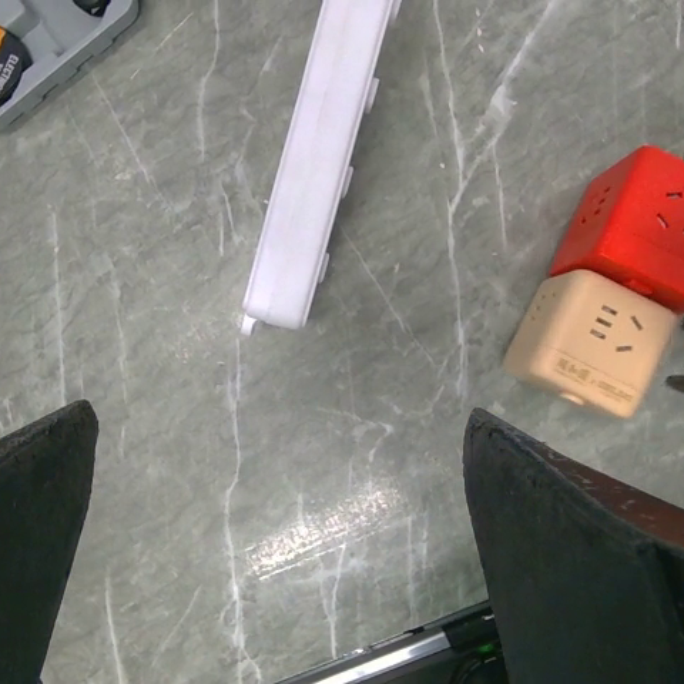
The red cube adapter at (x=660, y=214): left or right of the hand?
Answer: My answer: right.
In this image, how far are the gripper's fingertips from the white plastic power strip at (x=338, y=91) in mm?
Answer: Something like 178 mm.
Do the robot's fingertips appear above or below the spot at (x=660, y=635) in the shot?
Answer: The robot's fingertips appear above the spot at (x=660, y=635) in the shot.
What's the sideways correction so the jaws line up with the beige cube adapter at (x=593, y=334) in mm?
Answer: From here, 143 mm right.
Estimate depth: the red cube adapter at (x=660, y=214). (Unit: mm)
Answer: It's roughly 281 mm from the lens.
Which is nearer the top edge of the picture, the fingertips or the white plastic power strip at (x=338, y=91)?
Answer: The white plastic power strip at (x=338, y=91) is nearer the top of the picture than the fingertips.
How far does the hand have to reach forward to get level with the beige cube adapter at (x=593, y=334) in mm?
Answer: About 110 mm, forward only.
